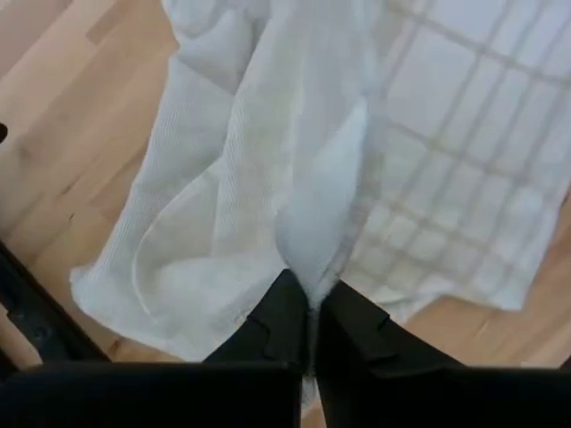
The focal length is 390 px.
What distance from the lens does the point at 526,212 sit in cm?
28.1

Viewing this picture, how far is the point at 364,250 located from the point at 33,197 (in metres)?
0.26

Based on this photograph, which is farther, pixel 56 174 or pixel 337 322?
pixel 56 174

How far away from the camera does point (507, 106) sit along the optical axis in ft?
0.95

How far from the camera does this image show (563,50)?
294 millimetres

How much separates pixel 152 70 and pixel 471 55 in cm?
24.3

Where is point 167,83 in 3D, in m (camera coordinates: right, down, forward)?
(-0.091, -0.099, 0.288)

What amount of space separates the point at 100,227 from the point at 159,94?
4.45 inches

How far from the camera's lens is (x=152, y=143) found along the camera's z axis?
281 mm

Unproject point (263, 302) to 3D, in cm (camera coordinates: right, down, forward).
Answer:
(-0.5, 1.8, 7.9)

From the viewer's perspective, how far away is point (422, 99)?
29.2 centimetres

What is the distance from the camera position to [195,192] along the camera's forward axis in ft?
0.92

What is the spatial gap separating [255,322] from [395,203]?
9.04 inches

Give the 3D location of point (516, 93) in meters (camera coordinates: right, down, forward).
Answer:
(0.168, -0.088, 0.292)

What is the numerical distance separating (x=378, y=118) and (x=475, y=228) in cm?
10.4

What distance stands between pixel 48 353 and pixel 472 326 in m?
0.30

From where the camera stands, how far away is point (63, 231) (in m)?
0.28

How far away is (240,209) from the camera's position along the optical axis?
0.27 m

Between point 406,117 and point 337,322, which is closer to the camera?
point 337,322

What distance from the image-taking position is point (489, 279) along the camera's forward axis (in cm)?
27.5
